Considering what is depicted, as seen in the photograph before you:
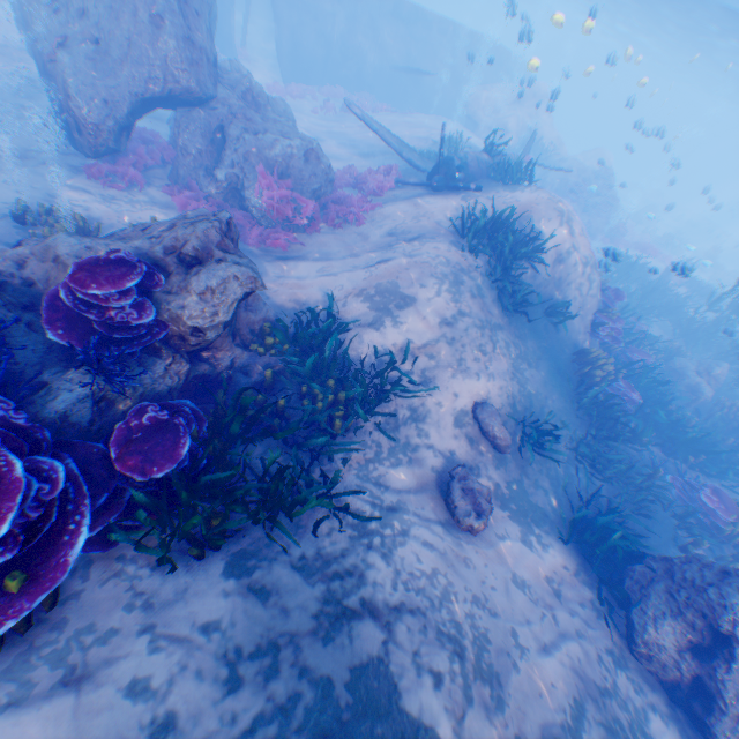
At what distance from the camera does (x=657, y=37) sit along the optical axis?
36.2 meters

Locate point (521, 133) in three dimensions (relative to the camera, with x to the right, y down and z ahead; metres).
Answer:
(11.28, -17.54, 27.45)

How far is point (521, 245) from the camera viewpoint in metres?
10.7

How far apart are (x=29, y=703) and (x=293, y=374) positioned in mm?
5236

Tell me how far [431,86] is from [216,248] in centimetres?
3214

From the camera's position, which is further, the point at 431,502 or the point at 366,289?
the point at 366,289

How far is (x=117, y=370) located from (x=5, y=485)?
1.60 metres

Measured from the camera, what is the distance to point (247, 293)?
6121mm

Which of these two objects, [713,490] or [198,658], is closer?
[198,658]

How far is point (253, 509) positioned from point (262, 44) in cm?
3657

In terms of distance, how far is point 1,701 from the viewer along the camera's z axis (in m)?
2.91

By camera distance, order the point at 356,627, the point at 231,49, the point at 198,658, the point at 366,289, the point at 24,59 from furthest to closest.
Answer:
the point at 231,49 → the point at 24,59 → the point at 366,289 → the point at 356,627 → the point at 198,658

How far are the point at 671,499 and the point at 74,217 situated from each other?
1656cm

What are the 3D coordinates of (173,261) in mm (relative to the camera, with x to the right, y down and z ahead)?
(-3064, -1690, 5785)

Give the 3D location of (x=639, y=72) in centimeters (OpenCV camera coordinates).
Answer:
(4693, -5175, 6431)

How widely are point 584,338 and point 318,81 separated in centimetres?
2646

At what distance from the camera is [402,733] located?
349 centimetres

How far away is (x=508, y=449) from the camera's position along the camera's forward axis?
28.5 feet

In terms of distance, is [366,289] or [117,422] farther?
[366,289]

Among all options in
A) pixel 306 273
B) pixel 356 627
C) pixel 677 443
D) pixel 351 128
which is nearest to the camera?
pixel 356 627

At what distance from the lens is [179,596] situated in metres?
3.95

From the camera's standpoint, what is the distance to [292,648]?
3756 millimetres

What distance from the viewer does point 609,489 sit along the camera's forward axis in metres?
9.43
